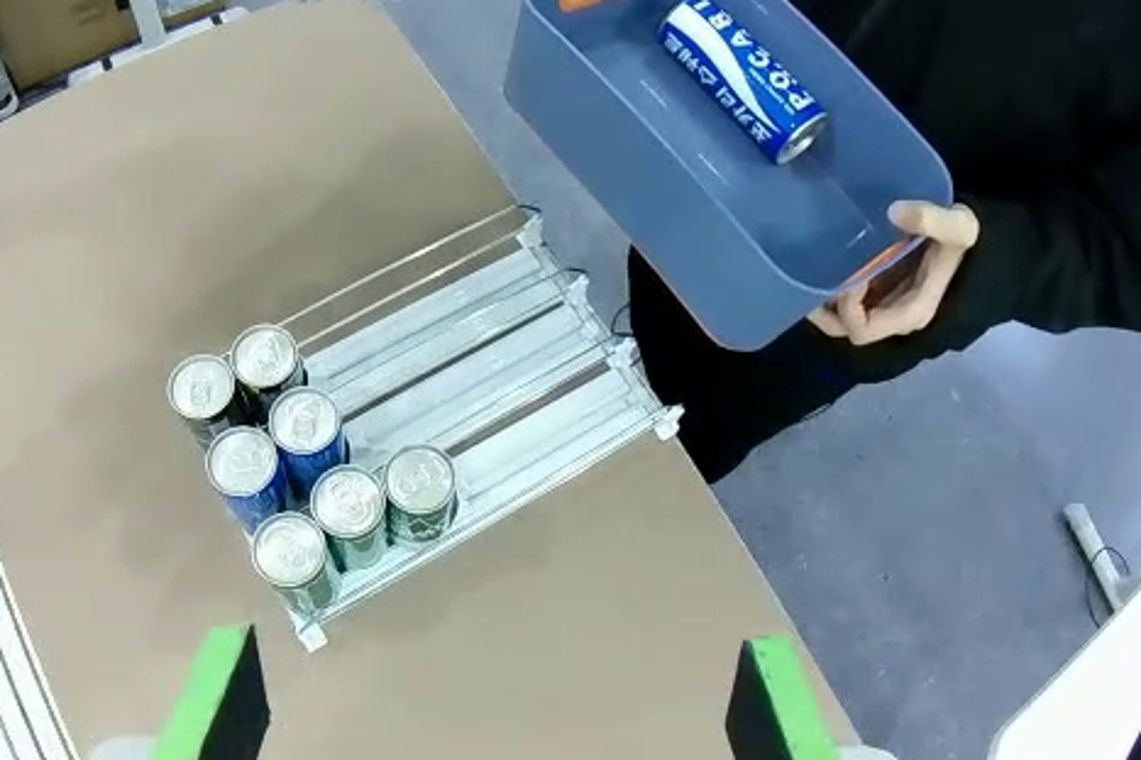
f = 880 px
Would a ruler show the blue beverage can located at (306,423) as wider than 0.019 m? yes
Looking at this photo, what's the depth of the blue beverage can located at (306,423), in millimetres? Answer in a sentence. From the lens, the blue beverage can located at (306,423) is about 617 mm away.
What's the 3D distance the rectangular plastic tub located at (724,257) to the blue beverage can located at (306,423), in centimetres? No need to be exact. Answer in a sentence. Taking depth into account, the rectangular plastic tub located at (724,257) and the blue beverage can located at (306,423) are 31 cm apart.
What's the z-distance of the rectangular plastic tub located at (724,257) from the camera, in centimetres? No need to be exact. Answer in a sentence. The rectangular plastic tub located at (724,257) sits 52 cm from the camera.
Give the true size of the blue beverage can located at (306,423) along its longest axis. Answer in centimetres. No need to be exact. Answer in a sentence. Judging from the image, the blue beverage can located at (306,423) is about 6 cm long.
